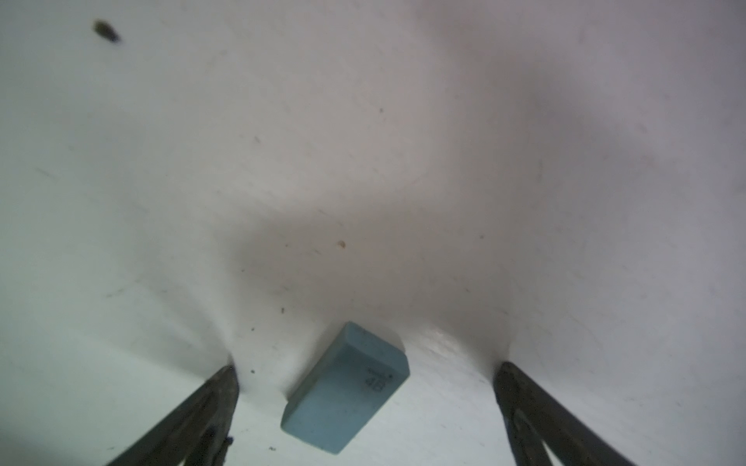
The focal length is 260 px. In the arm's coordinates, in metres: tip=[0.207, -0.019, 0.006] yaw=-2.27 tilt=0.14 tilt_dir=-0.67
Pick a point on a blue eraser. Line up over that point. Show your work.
Blue eraser: at (347, 386)
Where the gripper would land: (369, 377)
Gap right in the picture ~ -0.007 m
Gap up in the picture ~ 0.006 m, ignoring height (the point only appears below the landing spot because of the viewpoint)
Picture right, in the arm's axes = (cos(yaw), sin(yaw)) = (cos(-2.27), sin(-2.27)) = (-0.644, -0.765)
Picture up, in the arm's axes = (-sin(yaw), cos(yaw)) = (0.765, -0.644)
Move = gap right * picture right + gap up * picture up = -0.007 * (-0.644, -0.765) + 0.006 * (0.765, -0.644) = (0.009, 0.001) m
New position = tip + move = (0.207, -0.019) + (0.009, 0.001) = (0.216, -0.018) m
Distance to move = sqrt(0.009**2 + 0.001**2) = 0.009 m
Lined up before moving (within 0.02 m)? 0.009 < 0.02, so yes
